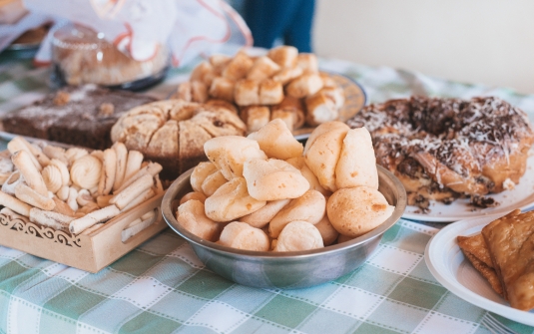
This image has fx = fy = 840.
What's the overall length of the plastic container? Report lengths in cm.
22.1 centimeters

Which is further into the scene, the plastic container or the bread roll at (325, 157)?
The plastic container

What size is the baked bun at (174, 132) along its longest edge? Report lengths in cm.
20.0 centimeters

Which has the larger distance to the camera, the metal bowl at (285, 261) or the baked bun at (174, 132)?
The baked bun

Estimate, in the real 3D scene, the distance from the metal bowl at (285, 261) to the bread roll at (325, 157). Report lengths in cm.
13.4 centimeters

